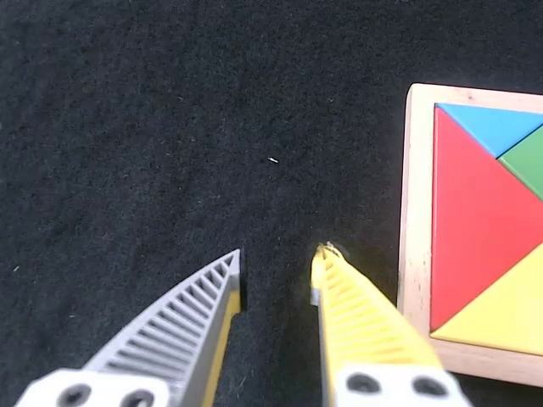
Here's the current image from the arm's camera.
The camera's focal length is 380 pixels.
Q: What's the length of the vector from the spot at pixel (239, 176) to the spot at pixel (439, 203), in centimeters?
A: approximately 8 centimeters
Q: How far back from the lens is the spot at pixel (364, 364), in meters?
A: approximately 0.08 meters
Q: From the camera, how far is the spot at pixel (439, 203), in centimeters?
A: approximately 15 centimeters
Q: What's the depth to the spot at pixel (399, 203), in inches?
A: approximately 6 inches
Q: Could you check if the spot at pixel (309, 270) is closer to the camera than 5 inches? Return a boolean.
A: false
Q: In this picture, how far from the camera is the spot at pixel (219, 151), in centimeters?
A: approximately 18 centimeters
